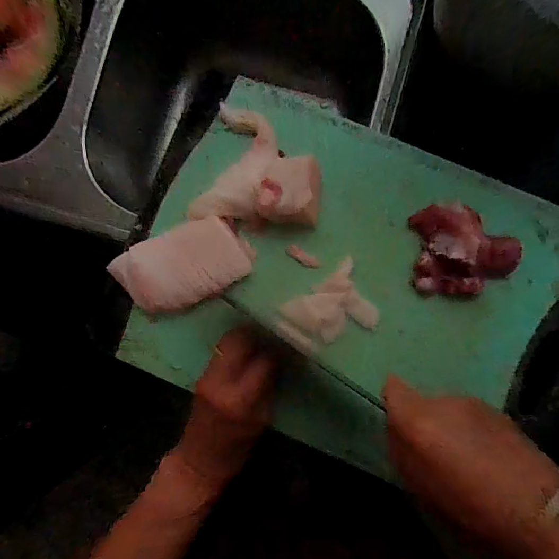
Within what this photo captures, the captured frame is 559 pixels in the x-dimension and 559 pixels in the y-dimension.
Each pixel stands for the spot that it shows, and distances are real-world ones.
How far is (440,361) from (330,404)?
11.3 cm

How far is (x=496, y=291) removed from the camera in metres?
0.36

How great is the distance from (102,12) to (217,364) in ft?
1.34

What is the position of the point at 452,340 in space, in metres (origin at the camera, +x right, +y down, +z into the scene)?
(0.164, 0.058, 0.365)

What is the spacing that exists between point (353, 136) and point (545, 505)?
0.31 meters

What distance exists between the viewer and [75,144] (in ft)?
1.40

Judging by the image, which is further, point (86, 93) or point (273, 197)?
point (86, 93)

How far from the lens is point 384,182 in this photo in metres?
0.37

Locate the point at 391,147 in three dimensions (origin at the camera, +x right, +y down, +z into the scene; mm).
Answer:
(106, -125, 365)

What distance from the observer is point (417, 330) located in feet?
1.21

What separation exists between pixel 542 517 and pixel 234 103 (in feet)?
1.26

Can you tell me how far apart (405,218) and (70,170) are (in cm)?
36.1

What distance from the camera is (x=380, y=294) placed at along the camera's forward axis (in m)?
0.37

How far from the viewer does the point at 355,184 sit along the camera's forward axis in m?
0.37

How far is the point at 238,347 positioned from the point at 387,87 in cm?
31.8

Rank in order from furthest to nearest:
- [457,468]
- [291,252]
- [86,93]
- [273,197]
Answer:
[86,93], [291,252], [273,197], [457,468]

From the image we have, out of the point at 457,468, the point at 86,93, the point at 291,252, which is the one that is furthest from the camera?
the point at 86,93

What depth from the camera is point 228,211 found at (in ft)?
1.17

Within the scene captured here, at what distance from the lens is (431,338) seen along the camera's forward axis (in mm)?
367

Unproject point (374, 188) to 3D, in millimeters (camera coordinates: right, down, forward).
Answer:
(91, -87, 368)

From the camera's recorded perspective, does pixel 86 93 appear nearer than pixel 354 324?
No

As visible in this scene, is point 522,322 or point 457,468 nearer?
point 457,468

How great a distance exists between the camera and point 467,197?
0.36m
